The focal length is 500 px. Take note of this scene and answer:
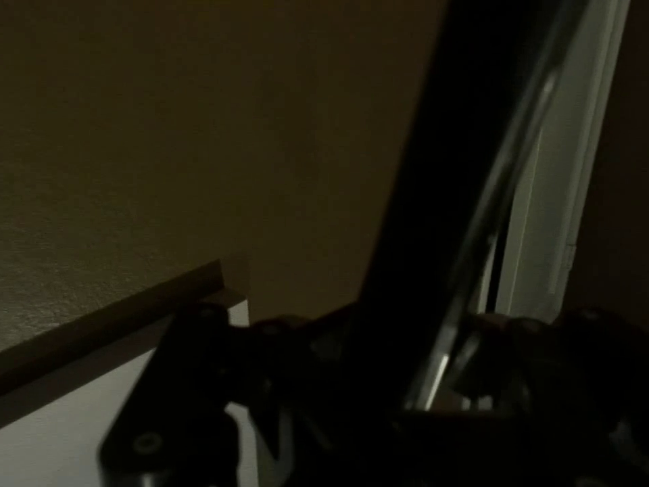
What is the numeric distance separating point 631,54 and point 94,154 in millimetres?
1933

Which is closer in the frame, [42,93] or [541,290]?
[42,93]

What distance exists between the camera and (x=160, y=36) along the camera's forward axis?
0.415 m

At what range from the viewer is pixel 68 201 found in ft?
1.289

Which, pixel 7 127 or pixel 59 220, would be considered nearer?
pixel 7 127

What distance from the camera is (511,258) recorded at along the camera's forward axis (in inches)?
51.15

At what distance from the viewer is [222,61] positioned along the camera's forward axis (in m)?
0.472

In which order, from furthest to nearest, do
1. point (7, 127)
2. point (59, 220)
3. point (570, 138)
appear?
point (570, 138) → point (59, 220) → point (7, 127)

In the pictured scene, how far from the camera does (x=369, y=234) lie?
78.9 centimetres

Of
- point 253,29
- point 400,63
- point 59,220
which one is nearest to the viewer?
point 59,220

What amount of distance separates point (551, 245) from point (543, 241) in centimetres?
10.6

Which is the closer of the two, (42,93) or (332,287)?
(42,93)

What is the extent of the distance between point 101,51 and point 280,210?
0.914 feet

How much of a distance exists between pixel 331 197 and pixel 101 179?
33.7cm

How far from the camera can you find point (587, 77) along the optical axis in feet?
5.554

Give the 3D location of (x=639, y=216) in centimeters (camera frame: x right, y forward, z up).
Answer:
(115.5, 192.0, 10.1)

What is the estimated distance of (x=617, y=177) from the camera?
6.333 feet

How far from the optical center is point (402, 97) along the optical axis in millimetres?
748

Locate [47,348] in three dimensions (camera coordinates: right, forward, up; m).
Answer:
(-0.240, 0.413, -0.091)

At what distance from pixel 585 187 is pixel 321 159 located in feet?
5.509

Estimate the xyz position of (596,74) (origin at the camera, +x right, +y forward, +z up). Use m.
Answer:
(0.910, 1.747, 0.568)

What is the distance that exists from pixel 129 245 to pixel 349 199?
0.351m

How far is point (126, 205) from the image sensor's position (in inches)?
17.10
